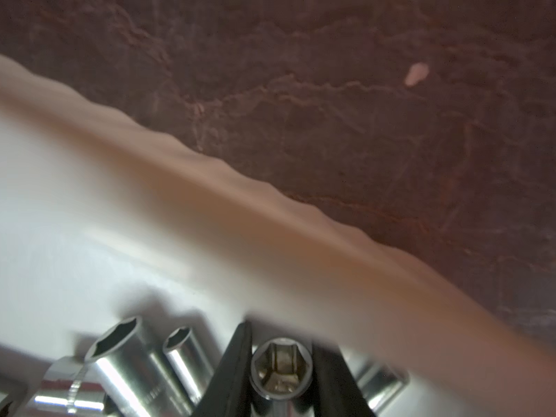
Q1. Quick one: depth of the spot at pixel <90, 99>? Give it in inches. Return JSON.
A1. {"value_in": 3.0}

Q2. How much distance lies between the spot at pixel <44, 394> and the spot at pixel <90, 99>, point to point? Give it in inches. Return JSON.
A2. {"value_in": 4.1}

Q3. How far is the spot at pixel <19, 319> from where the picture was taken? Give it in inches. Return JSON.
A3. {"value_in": 3.9}

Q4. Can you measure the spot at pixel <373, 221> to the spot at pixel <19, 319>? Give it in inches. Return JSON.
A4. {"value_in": 5.8}

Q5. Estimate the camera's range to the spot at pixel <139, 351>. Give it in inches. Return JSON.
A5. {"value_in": 3.4}

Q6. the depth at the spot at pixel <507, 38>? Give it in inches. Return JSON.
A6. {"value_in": 2.7}

